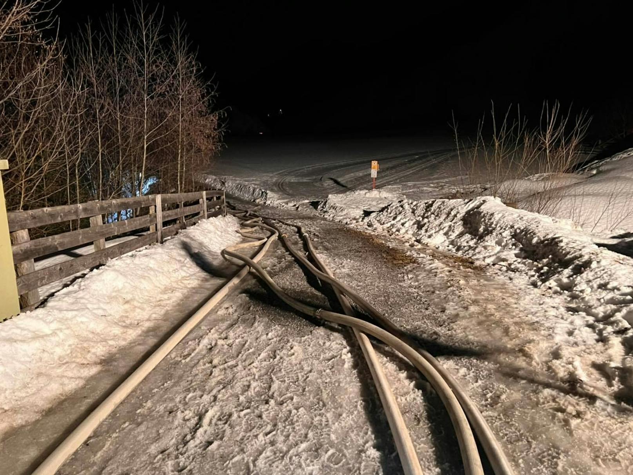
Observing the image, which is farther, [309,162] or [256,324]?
[309,162]

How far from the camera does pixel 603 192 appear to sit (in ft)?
38.2

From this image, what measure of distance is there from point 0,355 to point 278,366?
220cm

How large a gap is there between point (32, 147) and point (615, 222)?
14134 mm

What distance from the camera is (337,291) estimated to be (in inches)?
203

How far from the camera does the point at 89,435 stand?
2.53 meters

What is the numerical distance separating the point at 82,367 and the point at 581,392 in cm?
409

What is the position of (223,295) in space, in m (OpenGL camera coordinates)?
(-1.21, -0.75, -5.01)

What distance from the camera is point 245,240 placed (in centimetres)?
928

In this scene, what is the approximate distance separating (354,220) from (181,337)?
31.3 feet

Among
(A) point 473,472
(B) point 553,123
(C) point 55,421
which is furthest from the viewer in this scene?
(B) point 553,123

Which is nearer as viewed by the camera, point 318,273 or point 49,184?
point 318,273

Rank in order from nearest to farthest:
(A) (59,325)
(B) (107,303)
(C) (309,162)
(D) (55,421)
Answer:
(D) (55,421)
(A) (59,325)
(B) (107,303)
(C) (309,162)

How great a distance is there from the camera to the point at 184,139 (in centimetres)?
1385

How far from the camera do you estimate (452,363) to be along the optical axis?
3.40 metres

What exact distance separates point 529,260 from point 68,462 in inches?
253

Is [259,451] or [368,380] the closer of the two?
[259,451]

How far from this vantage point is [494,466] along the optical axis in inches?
86.4

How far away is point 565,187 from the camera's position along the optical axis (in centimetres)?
1206

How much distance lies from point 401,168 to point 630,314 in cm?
2608

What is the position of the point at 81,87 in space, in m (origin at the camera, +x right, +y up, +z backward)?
(-6.35, 4.05, -10.38)

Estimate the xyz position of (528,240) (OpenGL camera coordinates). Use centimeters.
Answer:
(369, -6, -670)

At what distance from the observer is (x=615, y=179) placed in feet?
42.3
